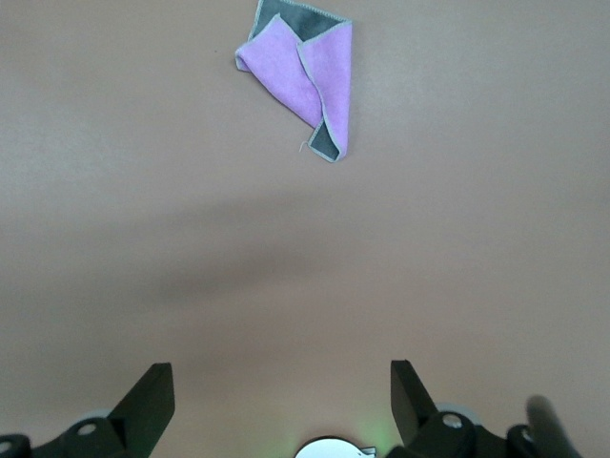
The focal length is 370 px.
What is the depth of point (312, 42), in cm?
52.9
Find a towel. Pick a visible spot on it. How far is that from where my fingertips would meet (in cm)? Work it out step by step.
Where the fingertips would meet: at (283, 364), depth ~ 16.4 cm
Towel: at (297, 48), depth ~ 53.2 cm
Ahead = object depth - fingertip depth = 53.2 - 16.4 = 36.8 cm
Right of the fingertips ~ -0.3 cm
Down from the fingertips ~ -32.4 cm
Straight-line distance = sqrt(ahead**2 + right**2 + down**2) = sqrt(36.8**2 + (-0.3)**2 + (-32.4)**2) = 49.0 cm
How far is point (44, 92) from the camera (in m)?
0.55
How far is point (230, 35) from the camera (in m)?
0.53
